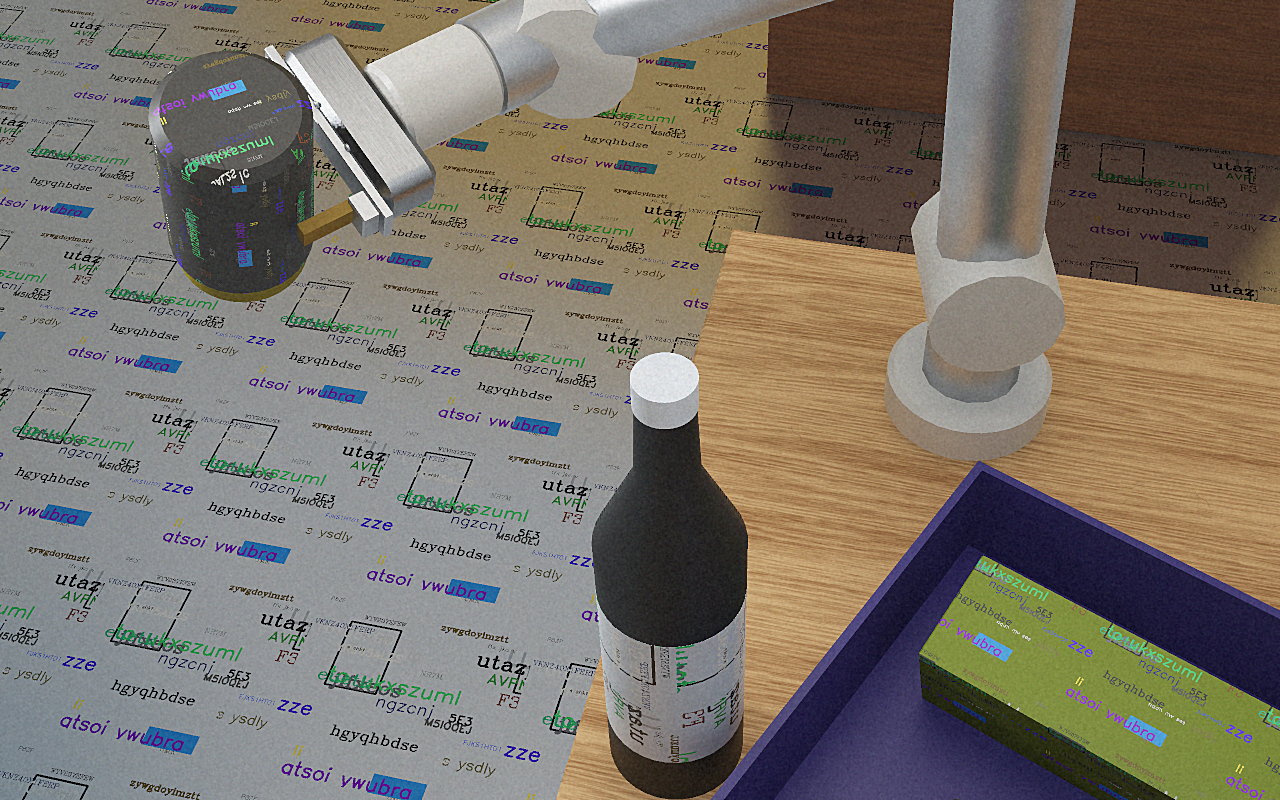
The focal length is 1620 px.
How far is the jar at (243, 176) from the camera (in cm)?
85.7
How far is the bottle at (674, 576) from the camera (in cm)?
77.8
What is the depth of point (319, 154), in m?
2.61
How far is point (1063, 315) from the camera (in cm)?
96.8
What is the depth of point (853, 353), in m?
1.13
